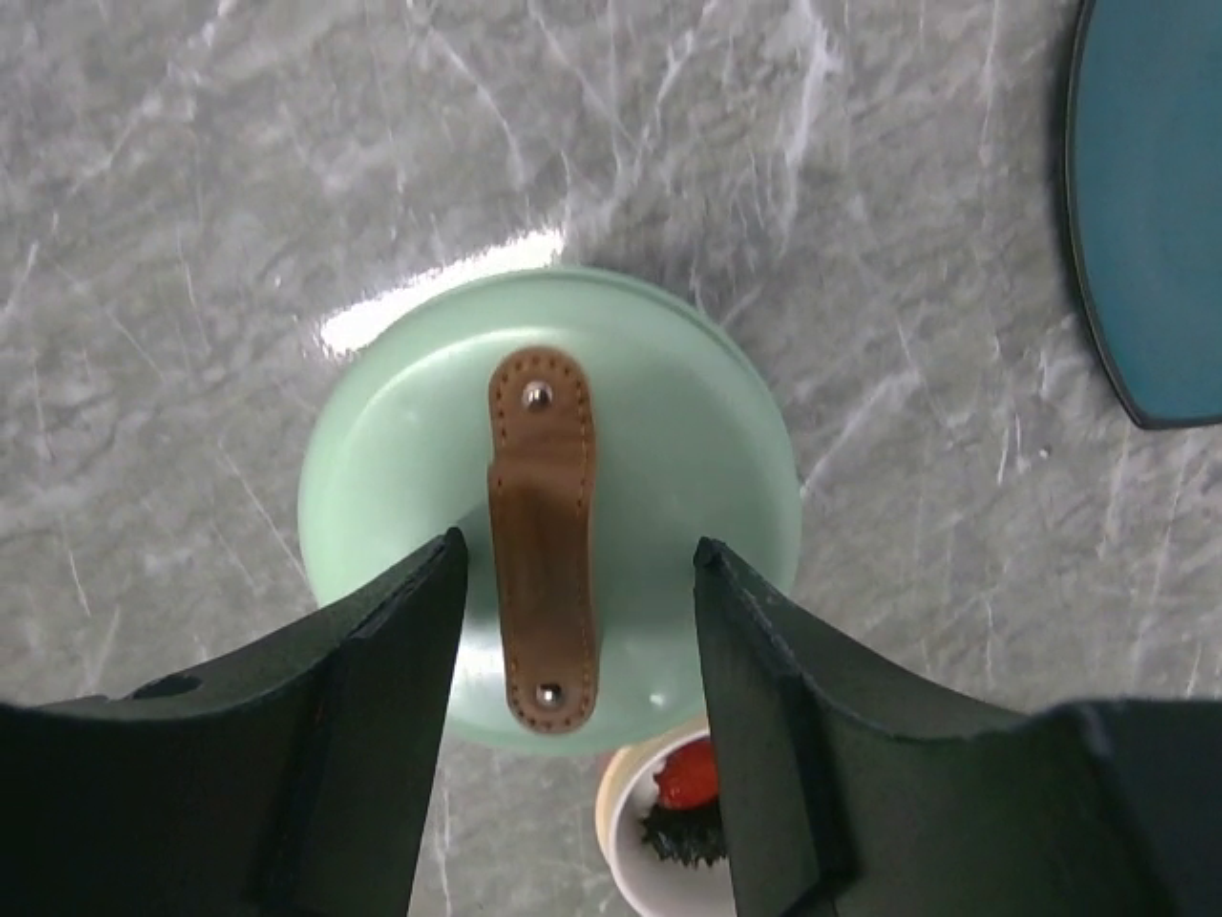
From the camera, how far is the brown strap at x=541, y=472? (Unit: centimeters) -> 13.9 centimeters
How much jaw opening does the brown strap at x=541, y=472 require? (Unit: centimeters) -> 1.9 centimeters
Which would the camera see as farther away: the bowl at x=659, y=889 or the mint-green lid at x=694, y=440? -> the bowl
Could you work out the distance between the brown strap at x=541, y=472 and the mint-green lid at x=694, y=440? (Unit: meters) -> 0.033 meters
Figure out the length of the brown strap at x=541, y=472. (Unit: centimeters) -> 8.1 centimeters
